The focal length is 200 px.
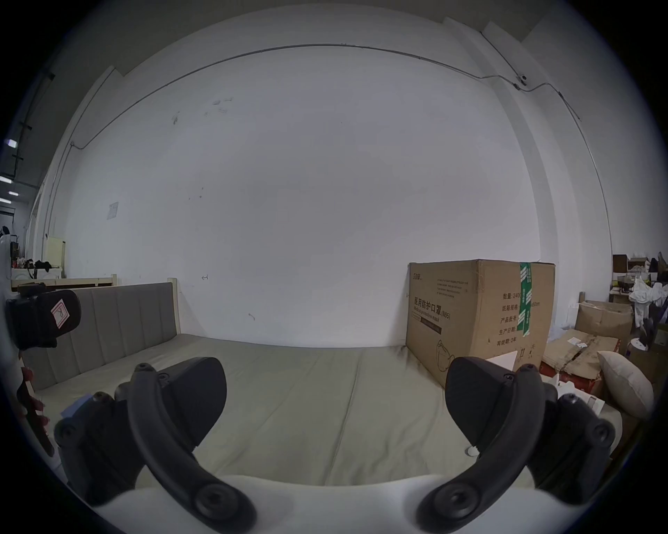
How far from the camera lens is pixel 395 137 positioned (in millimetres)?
1111

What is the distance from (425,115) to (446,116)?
0.204 m

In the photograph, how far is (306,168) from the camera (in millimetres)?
1106

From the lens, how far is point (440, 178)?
1111 millimetres

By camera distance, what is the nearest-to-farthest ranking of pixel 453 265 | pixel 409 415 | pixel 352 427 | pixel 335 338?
pixel 352 427 → pixel 409 415 → pixel 453 265 → pixel 335 338

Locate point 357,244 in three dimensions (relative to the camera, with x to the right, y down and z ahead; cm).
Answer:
(13.4, -12.7, 111.2)

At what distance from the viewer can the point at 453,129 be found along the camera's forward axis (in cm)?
110.2

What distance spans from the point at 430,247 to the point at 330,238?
0.607 m

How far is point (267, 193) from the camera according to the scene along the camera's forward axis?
1.101m

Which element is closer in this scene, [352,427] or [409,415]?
[352,427]

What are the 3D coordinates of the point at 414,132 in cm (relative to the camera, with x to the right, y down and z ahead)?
(56.5, -94.6, 110.9)

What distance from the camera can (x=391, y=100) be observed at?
1.110 m

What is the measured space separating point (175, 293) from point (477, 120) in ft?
9.042

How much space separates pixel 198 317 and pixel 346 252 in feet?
3.452

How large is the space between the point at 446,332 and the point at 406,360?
31.1 centimetres

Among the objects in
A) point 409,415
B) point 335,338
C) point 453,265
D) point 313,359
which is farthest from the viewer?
point 335,338

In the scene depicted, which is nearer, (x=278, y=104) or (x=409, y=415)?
(x=409, y=415)

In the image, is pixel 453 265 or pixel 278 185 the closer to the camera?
pixel 453 265

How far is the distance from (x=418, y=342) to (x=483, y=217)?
3.242ft

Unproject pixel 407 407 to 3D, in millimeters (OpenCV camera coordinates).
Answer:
(240, 461, 512)

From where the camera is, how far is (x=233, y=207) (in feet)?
3.595

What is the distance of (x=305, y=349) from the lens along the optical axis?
103.9 cm

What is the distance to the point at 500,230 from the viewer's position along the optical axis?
3.642 feet
